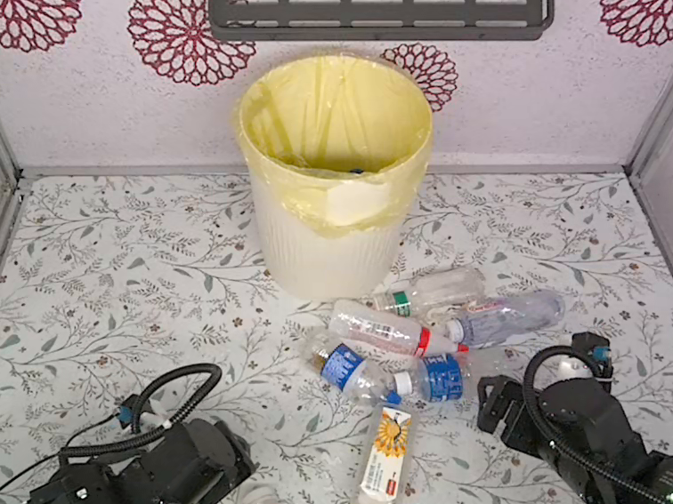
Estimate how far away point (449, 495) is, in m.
0.863
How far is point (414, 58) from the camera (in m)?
1.111
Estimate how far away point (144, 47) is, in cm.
108.0
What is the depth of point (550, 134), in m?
1.241
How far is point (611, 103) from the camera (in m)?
1.179
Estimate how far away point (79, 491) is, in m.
0.549
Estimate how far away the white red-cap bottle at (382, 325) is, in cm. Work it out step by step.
Edge pixels: (331, 311), (433, 339)
Actual size ≈ 15.3 cm
Size in pixels = √((433 - 331)² + (339 - 311)²) = 106 px
Focal length ≈ 660 px
Distance = focal length · actual size / size in pixels = 660 · 15.3 / 106 = 95.3 cm
